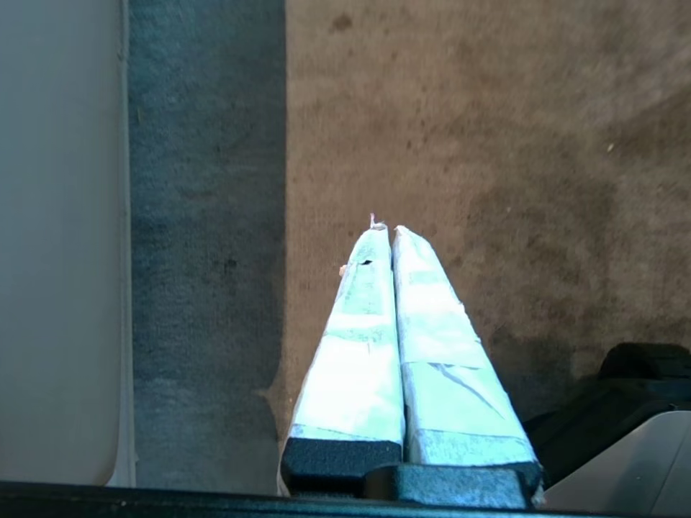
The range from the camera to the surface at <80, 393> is 34.9 centimeters.
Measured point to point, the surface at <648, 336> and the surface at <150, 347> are 64.6 centimeters apart.
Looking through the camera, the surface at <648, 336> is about 59.2 centimeters away.
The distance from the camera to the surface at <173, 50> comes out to 59.2 centimeters.
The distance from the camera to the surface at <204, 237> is 60.3 centimeters.
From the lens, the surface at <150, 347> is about 61.2 centimeters away.
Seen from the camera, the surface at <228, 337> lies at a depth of 60.9 centimeters.
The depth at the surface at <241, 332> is 60.8 centimeters.
